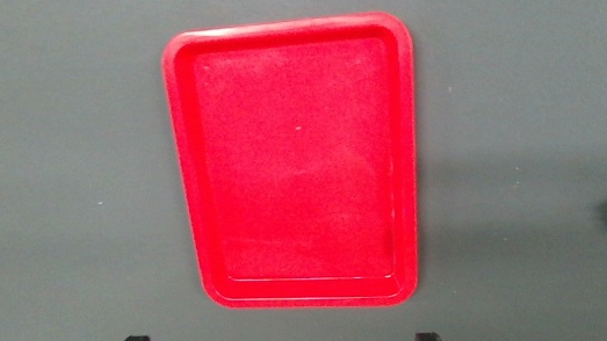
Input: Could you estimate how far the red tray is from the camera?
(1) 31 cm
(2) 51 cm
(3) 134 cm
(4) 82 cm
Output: 2
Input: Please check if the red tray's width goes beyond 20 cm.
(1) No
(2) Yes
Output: 2
